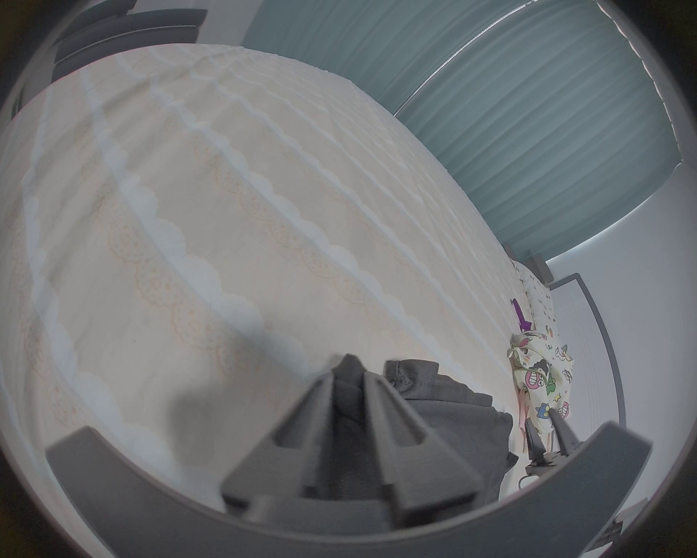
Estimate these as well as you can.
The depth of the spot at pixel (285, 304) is 10.1 centimeters.
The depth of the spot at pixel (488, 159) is 95.9 centimeters.
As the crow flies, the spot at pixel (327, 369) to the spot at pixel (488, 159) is 156.8 centimeters.
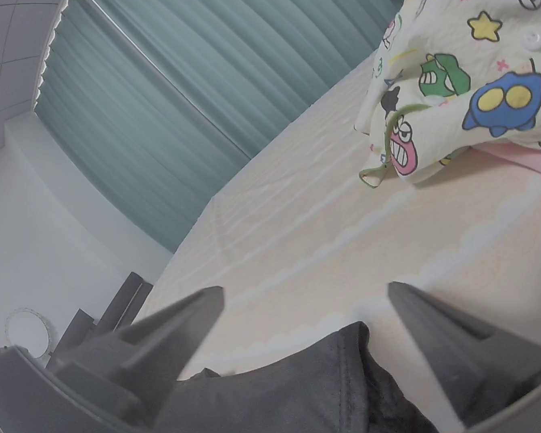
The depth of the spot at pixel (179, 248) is 107.0 centimeters.
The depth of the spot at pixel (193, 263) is 59.6 centimeters.
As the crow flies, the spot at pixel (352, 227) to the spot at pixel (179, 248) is 104.9 centimeters.
